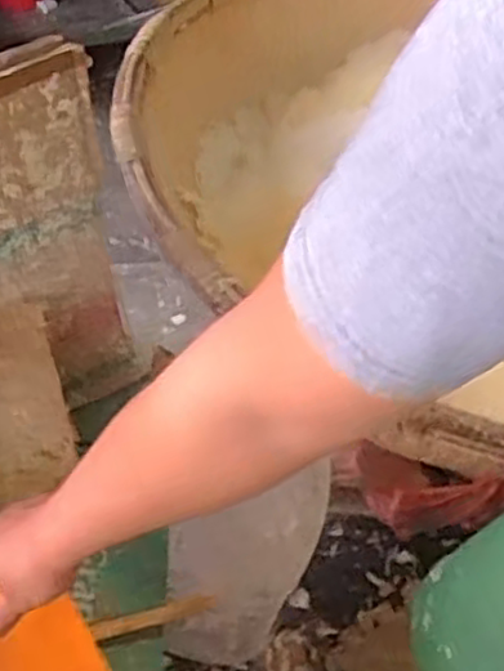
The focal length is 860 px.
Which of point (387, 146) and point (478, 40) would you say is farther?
point (387, 146)

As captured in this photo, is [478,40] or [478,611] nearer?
[478,40]

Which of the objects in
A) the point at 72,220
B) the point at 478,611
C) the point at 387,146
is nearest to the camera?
the point at 387,146

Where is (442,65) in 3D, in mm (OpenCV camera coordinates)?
(53, -76, 243)

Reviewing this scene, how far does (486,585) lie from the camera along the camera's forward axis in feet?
2.09

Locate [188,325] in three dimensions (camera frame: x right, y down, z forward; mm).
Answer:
(-124, -21, 1671)

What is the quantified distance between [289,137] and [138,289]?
683 millimetres

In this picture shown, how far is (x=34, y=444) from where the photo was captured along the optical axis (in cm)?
82.8

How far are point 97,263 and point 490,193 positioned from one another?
61.8 cm

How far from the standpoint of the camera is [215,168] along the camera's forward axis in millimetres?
1094

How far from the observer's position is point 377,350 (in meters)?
0.32

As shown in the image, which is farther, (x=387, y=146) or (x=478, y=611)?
(x=478, y=611)

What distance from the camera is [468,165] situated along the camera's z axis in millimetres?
242

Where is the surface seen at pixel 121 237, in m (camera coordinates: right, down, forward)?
(-0.275, -0.206, 1.793)

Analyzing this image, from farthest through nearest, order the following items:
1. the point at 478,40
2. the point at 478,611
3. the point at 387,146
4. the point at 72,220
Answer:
the point at 72,220
the point at 478,611
the point at 387,146
the point at 478,40

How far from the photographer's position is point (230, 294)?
726 millimetres

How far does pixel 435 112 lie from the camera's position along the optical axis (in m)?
0.25

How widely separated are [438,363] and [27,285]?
1.761 ft

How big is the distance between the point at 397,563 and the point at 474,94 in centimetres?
126.6

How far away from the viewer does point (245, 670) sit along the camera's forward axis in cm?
128.5

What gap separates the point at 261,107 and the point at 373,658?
81.6 cm

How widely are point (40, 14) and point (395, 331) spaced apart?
1.96 metres

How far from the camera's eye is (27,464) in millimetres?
828
